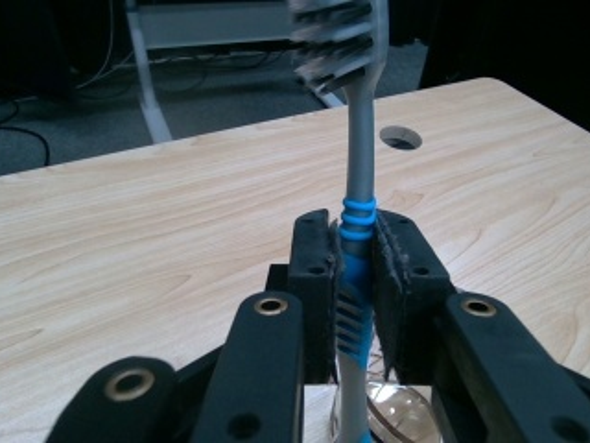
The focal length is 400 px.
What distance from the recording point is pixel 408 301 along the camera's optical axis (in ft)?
0.248

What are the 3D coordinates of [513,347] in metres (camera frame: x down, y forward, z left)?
(0.019, 0.060, -0.033)

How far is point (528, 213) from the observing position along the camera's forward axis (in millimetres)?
380

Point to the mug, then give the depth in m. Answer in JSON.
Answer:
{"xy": [395, 407], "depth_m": 0.235}

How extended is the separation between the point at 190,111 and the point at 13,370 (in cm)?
155.0

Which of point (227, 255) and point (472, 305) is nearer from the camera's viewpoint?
point (472, 305)

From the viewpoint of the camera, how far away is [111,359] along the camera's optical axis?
25.4 cm

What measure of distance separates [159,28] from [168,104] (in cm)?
31.1

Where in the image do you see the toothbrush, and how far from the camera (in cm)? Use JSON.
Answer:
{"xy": [356, 268], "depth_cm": 10.1}

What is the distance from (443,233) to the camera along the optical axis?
352 millimetres

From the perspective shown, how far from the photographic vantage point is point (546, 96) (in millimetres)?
996

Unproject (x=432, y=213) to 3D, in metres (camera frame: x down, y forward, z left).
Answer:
(-0.008, 0.371, -0.129)

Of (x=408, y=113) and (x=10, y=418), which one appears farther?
(x=408, y=113)

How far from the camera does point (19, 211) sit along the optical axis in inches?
13.21

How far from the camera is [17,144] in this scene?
144.7cm

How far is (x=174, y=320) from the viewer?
0.276 m

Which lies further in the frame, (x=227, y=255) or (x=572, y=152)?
(x=572, y=152)

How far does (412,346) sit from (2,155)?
5.536 ft

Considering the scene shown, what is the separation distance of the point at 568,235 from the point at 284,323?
1.284 ft
